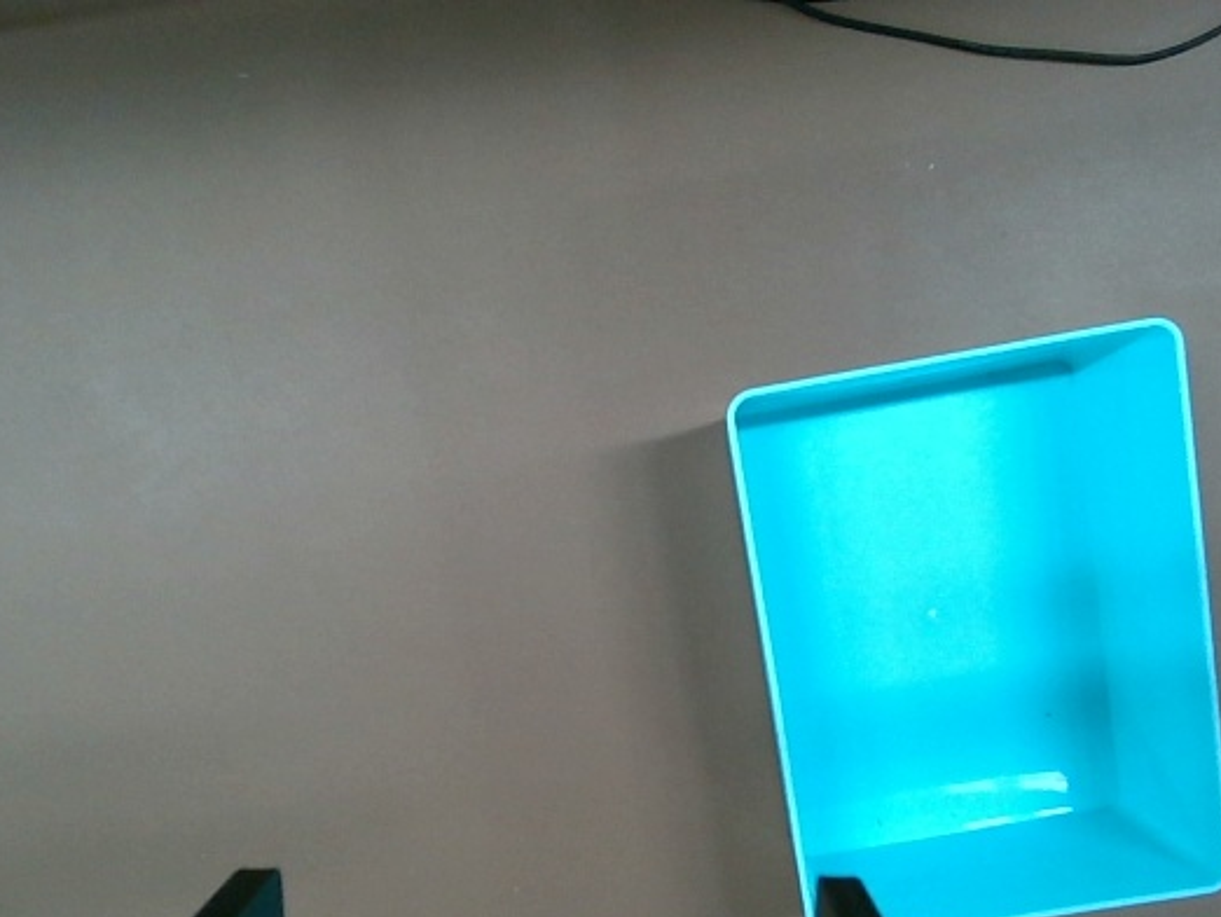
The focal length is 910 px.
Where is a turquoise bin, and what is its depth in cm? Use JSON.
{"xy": [974, 520], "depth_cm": 57.2}
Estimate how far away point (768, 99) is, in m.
0.543
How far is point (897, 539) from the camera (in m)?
0.574
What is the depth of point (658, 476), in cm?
57.4
